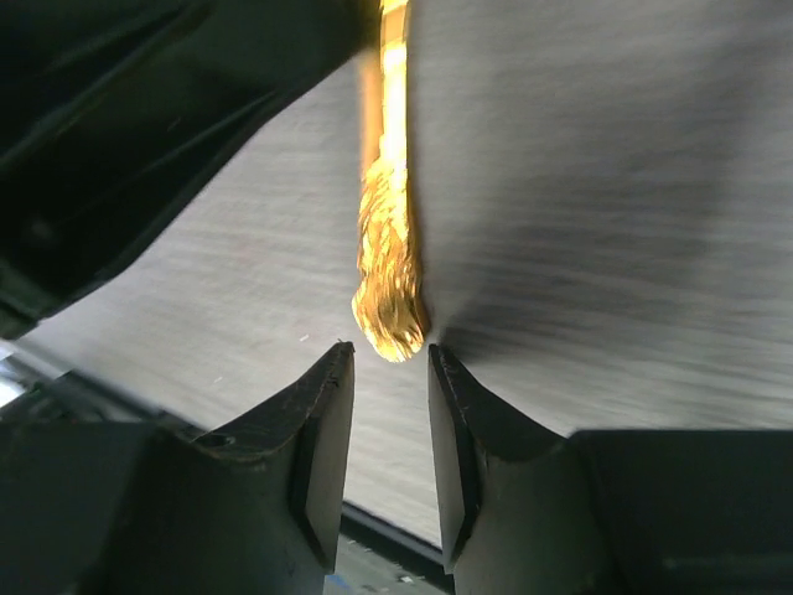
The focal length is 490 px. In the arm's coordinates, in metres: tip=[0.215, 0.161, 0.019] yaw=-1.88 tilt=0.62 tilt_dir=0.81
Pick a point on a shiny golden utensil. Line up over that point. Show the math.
Shiny golden utensil: at (389, 310)
Where the gripper would land: (390, 354)
Error right in the picture ≈ 0.000 m
Error up in the picture ≈ 0.017 m
Picture right, in the arm's axes = (cos(yaw), sin(yaw)) = (cos(-1.88), sin(-1.88)) = (-0.304, -0.953)
Picture up, in the arm's axes = (-sin(yaw), cos(yaw)) = (0.953, -0.304)
Move = error right * picture right + error up * picture up = 0.000 * (-0.304, -0.953) + 0.017 * (0.953, -0.304) = (0.016, -0.005) m
Target = tip + move = (0.215, 0.161) + (0.016, -0.005) = (0.231, 0.156) m
Distance to move = sqrt(0.016^2 + (-0.005)^2) = 0.017 m
Lined up before moving (within 0.02 m)? 0.017 < 0.02, so yes
